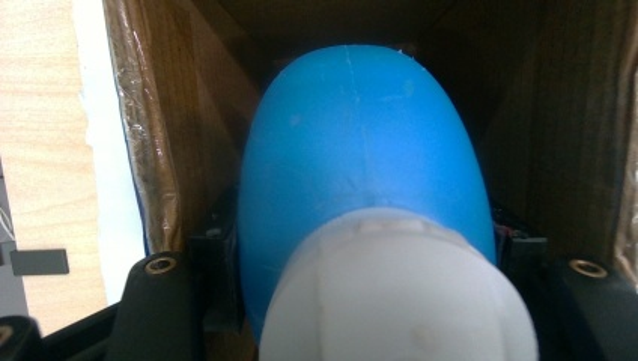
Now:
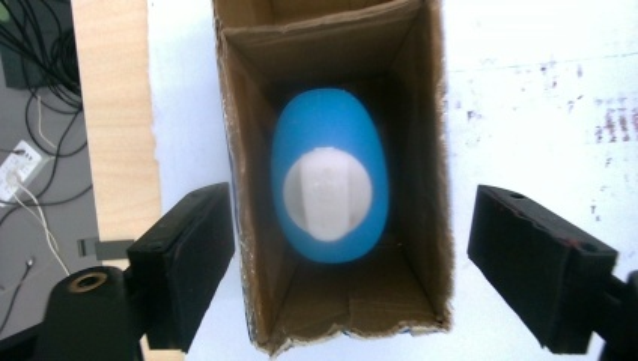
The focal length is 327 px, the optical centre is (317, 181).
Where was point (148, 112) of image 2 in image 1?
[78, 76]
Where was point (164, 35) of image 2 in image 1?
out of view
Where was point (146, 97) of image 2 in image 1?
[75, 54]
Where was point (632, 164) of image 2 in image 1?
out of view
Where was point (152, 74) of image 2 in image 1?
[80, 21]
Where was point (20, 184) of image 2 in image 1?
out of view
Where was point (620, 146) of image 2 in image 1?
out of view
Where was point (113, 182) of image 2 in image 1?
[33, 172]
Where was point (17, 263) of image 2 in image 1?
out of view
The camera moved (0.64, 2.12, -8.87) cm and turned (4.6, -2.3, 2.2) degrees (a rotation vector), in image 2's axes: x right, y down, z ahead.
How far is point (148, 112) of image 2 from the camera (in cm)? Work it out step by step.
Same point in image 1: (78, 76)
Lens distortion: small
With the camera's turn undone = (78, 76) rotated by (-4.6, 2.3, -2.2) degrees = (99, 115)
Shift in x = 99 − 148 = -49 px
Pixels from centre = 99 − 317 = -218 px
Depth = (focal length × move right − pixels from centre × move ahead) ÷ shift = (327 × 0.64 − (-218) × (-8.87)) ÷ (-49) = (209.28 − 1933.66) ÷ (-49) = -1724.38 ÷ (-49) = 35.2 cm
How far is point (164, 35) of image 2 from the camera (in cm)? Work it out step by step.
Same point in image 1: out of view, so can't triangulate
Depth ≈ 32.9 cm
